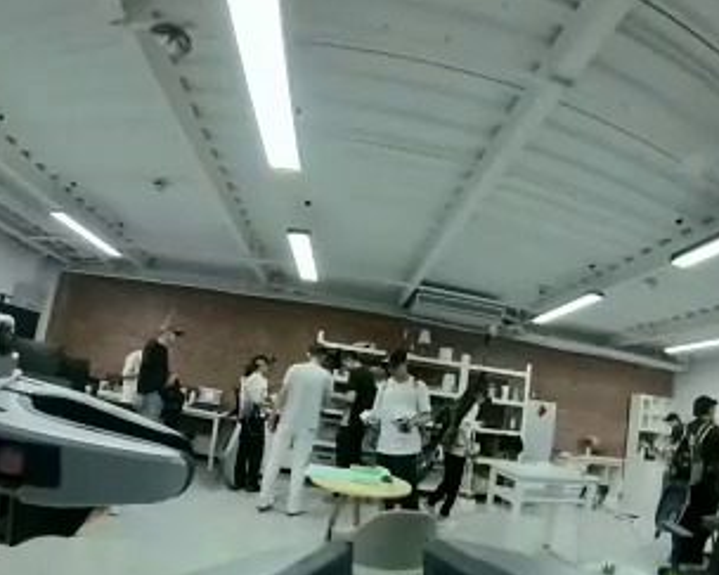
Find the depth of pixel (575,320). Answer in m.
Depth: 4.81 metres.
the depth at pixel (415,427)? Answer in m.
Around 2.51 metres.
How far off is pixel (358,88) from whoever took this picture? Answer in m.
2.03 metres from the camera.
